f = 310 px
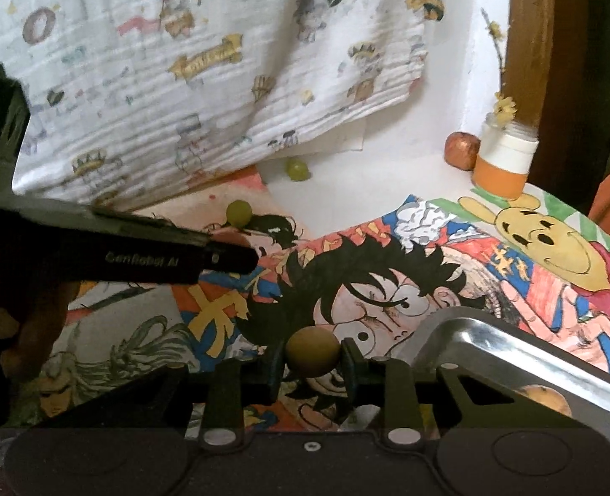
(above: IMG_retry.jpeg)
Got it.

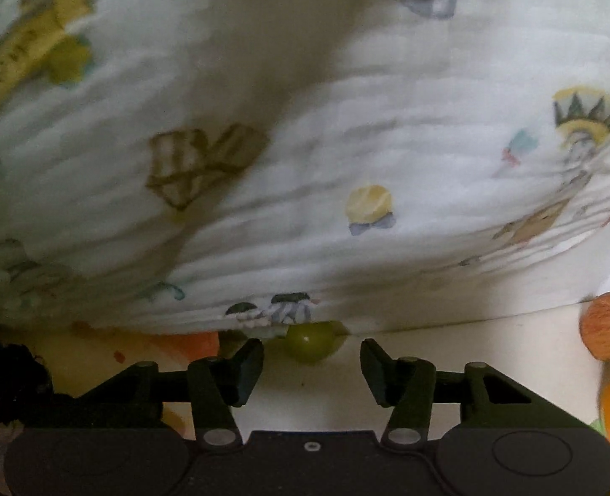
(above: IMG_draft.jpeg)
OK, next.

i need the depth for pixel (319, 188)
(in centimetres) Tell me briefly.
9.5cm, roughly.
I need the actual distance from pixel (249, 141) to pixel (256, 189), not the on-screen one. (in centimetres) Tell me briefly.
It's about 1.7cm.
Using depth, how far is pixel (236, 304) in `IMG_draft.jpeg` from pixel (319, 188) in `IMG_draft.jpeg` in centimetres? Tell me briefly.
The distance is about 5.8cm.
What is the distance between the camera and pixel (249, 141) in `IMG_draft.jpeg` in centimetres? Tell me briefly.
It's roughly 7.9cm from the lens.
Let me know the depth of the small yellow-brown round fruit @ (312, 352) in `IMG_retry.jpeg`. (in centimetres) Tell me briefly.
Roughly 12.6cm from the viewpoint.
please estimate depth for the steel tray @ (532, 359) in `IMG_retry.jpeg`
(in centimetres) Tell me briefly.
The camera is 15.8cm from the steel tray @ (532, 359) in `IMG_retry.jpeg`.
